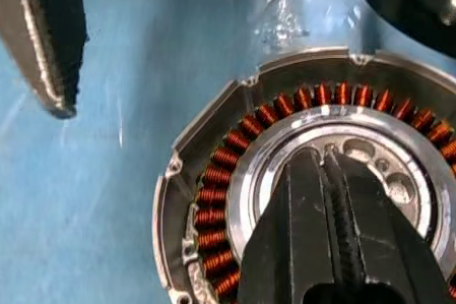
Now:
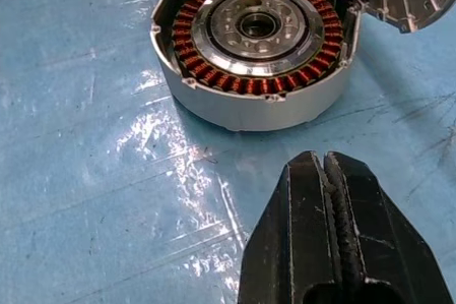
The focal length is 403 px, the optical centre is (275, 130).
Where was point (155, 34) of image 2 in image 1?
[169, 176]
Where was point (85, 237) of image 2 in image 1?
out of view
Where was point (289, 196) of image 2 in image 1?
on the gripper
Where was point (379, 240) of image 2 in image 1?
on the gripper
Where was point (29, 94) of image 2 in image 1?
[31, 172]
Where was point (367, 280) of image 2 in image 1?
on the gripper
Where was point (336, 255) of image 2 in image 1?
on the gripper
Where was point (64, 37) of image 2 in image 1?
[103, 96]
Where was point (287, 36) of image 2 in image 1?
hidden
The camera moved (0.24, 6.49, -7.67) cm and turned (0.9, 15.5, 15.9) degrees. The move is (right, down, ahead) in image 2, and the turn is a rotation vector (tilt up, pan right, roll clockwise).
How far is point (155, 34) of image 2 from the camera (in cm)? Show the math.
Same point in image 1: (169, 176)
Lens distortion: small
Without the rotation = (169, 176) rotated by (-0.9, -15.5, -15.9) degrees = (62, 235)
Parallax in y = 235 - 34 = 201 px
Pixels from centre = 235 - 130 = 105 px
Depth = (focal length * move down - pixels from centre * move ahead) / parallax = (403 * 6.49 - 105 * (-7.67)) / 201 = (2615.47 - (-805.35)) / 201 = 3420.82 / 201 = 17.0 cm
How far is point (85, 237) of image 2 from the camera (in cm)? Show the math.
Same point in image 1: out of view, so can't triangulate
Estimated depth ≈ 16.0 cm
